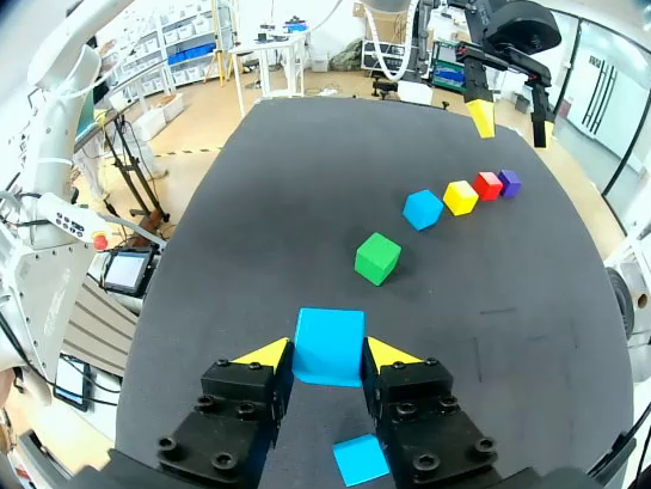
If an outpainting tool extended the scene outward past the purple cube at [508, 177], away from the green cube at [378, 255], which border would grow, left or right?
right
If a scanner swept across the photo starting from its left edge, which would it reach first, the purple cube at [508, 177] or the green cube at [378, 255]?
the green cube
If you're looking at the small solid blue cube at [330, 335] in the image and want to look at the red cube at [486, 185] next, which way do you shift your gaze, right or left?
right
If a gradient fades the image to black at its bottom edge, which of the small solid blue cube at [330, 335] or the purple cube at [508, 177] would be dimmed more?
the small solid blue cube
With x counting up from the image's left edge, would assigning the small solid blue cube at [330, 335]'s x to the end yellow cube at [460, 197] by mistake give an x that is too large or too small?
too small
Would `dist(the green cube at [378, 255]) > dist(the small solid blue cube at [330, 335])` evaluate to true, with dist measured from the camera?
yes
